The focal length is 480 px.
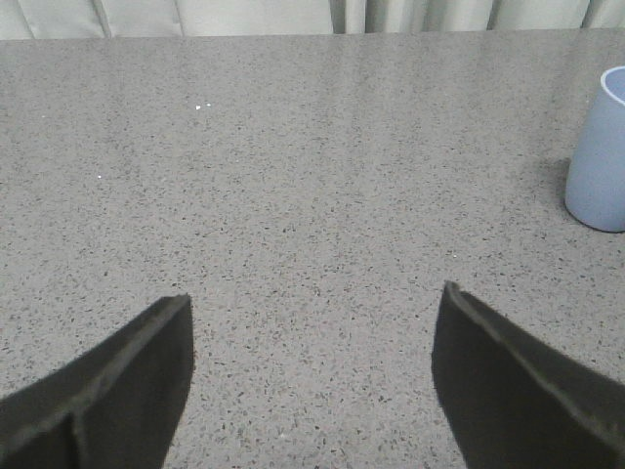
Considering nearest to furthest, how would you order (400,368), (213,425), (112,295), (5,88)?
1. (213,425)
2. (400,368)
3. (112,295)
4. (5,88)

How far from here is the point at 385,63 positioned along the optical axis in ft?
1.918

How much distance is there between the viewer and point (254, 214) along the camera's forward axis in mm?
379

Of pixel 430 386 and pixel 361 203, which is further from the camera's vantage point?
pixel 361 203

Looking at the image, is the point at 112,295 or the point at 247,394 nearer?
the point at 247,394

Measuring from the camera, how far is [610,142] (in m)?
0.323

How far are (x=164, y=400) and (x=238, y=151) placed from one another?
1.187 ft

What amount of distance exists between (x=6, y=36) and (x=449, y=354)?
0.701 m

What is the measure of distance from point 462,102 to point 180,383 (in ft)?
1.589

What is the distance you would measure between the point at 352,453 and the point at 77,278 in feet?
0.695

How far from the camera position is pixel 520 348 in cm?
8.3

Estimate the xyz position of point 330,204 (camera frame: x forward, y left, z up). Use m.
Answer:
(0.390, -0.014, 0.007)

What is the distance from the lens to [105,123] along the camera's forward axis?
47.1 centimetres

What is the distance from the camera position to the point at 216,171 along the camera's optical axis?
1.376 ft

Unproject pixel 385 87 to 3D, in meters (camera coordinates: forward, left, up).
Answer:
(0.540, -0.081, 0.141)

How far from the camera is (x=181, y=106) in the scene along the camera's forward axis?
0.499m

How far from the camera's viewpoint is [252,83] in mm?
540

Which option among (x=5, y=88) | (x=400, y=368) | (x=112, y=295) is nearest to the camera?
(x=400, y=368)

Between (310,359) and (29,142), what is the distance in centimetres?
34.2

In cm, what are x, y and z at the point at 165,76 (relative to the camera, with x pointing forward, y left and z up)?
(54.5, 16.7, 15.4)

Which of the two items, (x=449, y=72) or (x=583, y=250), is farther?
(x=449, y=72)

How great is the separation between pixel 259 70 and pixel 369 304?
0.350 metres

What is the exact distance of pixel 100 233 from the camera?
1.181ft
